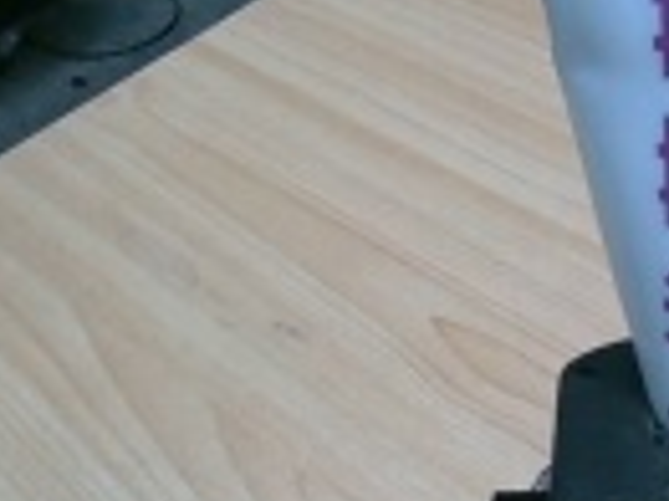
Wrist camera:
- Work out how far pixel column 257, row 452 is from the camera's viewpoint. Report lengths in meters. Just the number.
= 0.274
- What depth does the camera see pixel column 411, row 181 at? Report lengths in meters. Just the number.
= 0.335
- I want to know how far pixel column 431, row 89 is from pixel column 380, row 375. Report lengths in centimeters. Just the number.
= 12.0
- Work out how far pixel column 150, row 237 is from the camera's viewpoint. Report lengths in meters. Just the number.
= 0.341
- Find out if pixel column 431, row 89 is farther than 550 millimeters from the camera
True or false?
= false
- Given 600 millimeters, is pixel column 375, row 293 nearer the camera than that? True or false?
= true
